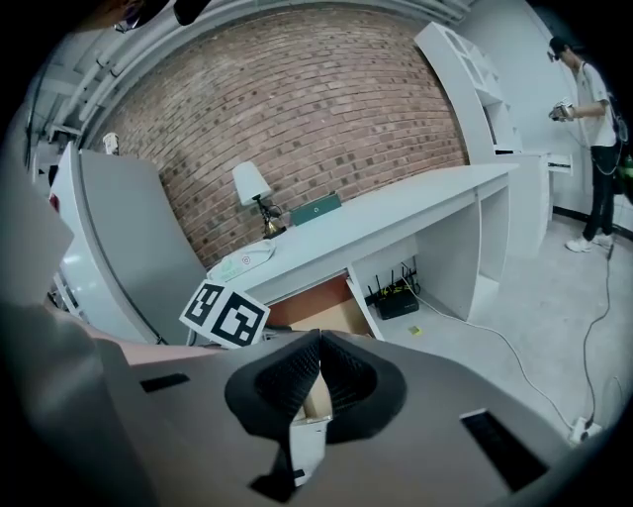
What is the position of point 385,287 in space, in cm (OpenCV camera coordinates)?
(48.2, 24.8, 99.9)

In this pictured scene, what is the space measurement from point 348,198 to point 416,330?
2.896ft

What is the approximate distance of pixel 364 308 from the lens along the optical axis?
0.337 meters

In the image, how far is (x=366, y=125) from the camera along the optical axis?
29.38 inches

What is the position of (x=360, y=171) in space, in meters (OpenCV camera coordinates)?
(0.264, -0.494, 0.836)

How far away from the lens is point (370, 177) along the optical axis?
33.61 inches

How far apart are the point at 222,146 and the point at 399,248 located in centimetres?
123.4

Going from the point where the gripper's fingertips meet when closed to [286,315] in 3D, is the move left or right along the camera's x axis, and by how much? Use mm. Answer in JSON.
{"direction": "left", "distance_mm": 91}

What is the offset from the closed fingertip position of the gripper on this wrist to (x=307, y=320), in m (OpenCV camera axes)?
(-0.027, 0.173, 0.369)

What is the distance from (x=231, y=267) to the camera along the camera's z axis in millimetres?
355

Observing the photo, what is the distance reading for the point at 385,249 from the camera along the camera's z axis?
2.863ft

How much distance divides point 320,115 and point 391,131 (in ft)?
1.545

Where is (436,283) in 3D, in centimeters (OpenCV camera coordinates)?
(73.9, 19.2, 77.7)

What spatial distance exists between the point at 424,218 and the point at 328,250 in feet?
0.958

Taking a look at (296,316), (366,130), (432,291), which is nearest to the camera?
(296,316)

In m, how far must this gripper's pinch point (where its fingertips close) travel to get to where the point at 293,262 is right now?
0.190

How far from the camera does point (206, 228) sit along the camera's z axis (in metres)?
0.809

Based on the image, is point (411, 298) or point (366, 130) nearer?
point (366, 130)

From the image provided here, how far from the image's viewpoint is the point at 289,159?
30.09 inches

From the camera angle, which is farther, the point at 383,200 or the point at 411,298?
the point at 411,298

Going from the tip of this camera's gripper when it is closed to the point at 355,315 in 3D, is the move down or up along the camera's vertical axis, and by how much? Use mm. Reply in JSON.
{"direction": "down", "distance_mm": 135}

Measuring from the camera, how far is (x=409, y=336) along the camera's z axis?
0.709 meters

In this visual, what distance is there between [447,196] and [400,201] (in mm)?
135

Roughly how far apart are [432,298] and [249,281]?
108.1cm

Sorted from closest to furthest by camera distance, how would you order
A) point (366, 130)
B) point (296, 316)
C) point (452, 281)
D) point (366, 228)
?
point (366, 228) → point (296, 316) → point (452, 281) → point (366, 130)

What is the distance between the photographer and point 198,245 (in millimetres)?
830

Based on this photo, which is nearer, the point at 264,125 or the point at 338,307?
the point at 338,307
